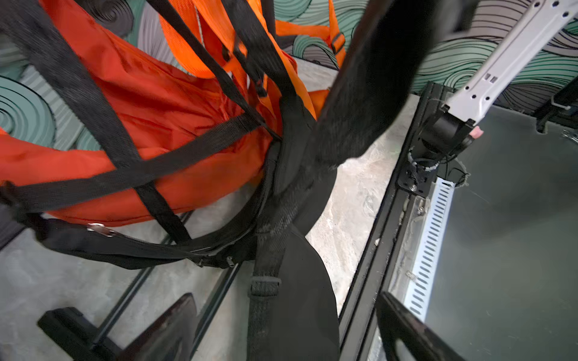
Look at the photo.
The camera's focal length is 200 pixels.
* **L/R of the strap at pixel 49,48 w.r.t. gripper:** Left
* **the strap at pixel 49,48 distance from viewpoint:** 13.6 cm
* **Wrist image vertical direction from the gripper's centerline for the strap at pixel 49,48:** Up
